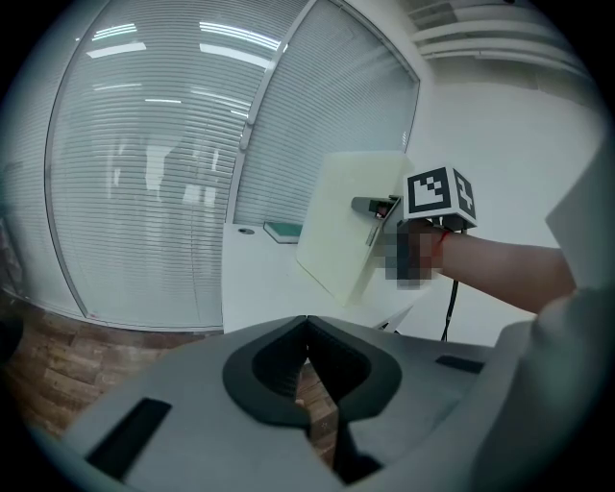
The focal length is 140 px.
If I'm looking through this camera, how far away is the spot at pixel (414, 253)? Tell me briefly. Depth: 14.6 cm.
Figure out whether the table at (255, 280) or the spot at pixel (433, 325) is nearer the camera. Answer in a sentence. The closer one is the table at (255, 280).
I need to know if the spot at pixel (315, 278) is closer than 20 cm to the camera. no
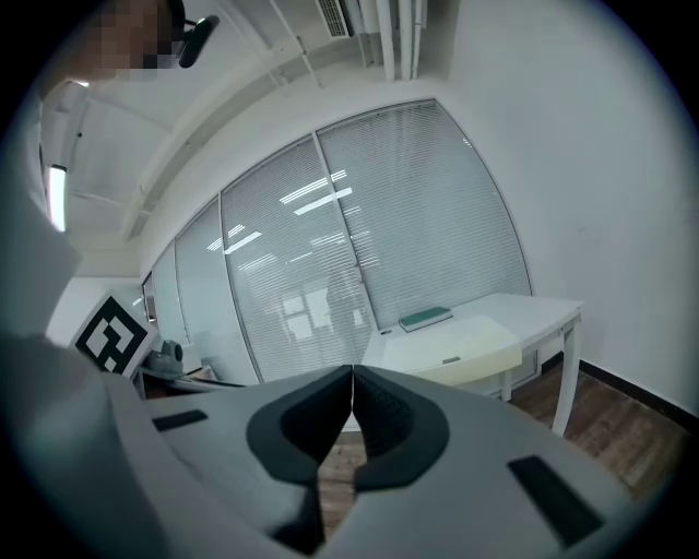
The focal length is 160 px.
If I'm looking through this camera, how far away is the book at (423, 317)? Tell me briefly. Depth: 80.0 cm.
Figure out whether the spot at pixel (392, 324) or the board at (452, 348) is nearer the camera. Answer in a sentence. The closer one is the board at (452, 348).
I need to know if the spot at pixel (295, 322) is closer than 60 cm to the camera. no
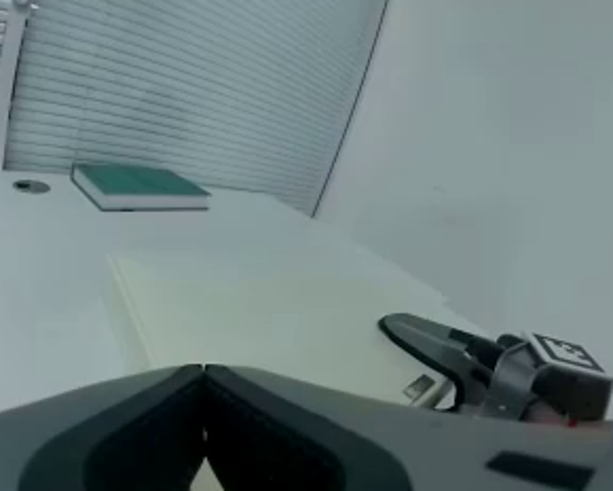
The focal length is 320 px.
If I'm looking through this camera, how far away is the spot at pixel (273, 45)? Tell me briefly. Depth: 77.2 cm.
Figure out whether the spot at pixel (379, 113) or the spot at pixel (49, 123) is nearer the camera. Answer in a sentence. The closer one is the spot at pixel (49, 123).
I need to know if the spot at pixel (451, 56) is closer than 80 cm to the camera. no
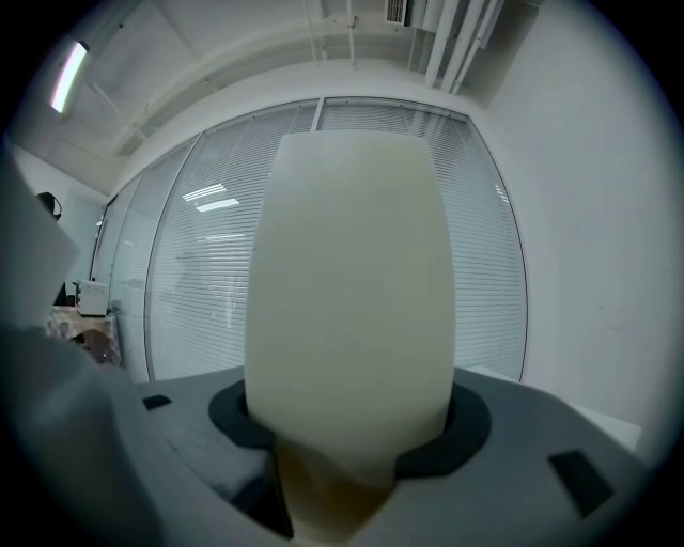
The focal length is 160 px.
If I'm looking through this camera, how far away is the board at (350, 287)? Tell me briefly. Depth: 5.6 cm.
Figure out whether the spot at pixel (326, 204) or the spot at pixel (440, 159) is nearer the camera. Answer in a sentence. The closer one is the spot at pixel (326, 204).
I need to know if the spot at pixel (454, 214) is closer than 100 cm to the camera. yes
